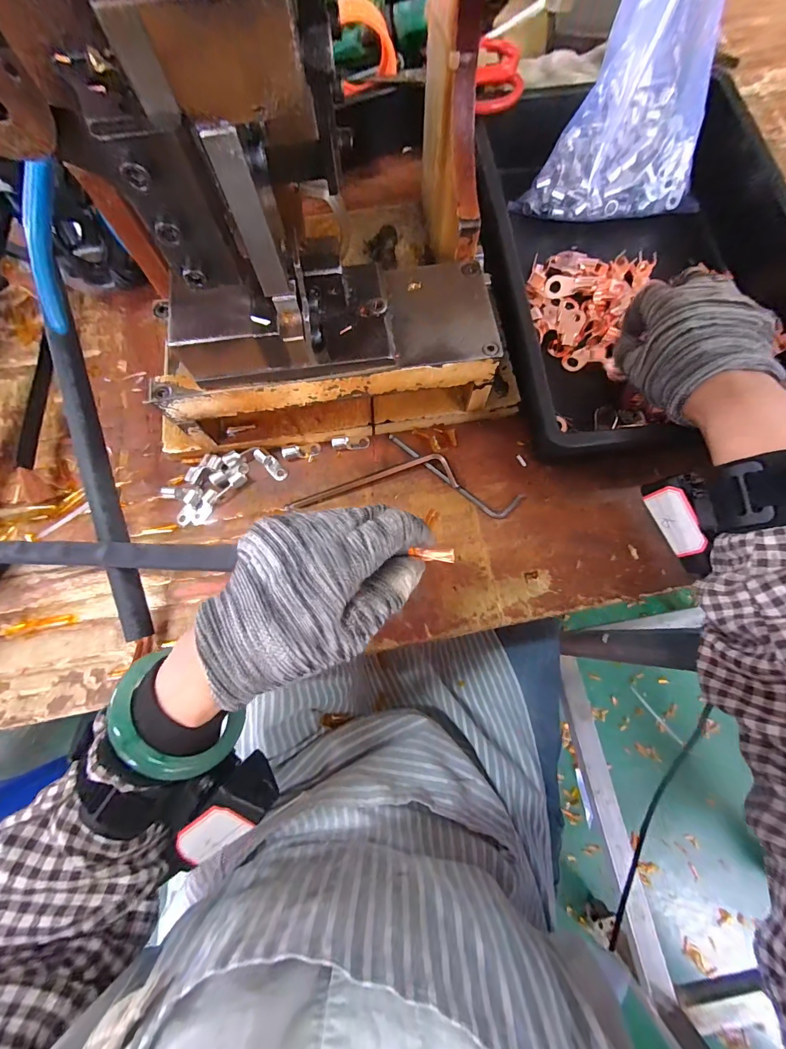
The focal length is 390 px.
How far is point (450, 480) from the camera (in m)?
0.324
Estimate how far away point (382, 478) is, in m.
0.313
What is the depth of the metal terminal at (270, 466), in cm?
33.1
